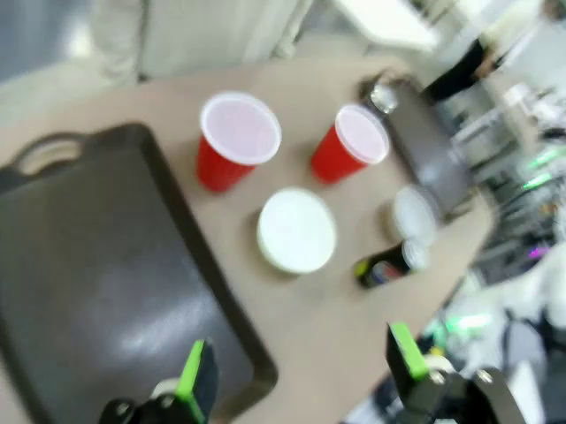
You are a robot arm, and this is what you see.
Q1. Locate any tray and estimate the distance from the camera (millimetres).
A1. 89,266, 322 mm

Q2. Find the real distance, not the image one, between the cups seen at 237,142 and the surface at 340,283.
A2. 263 mm.

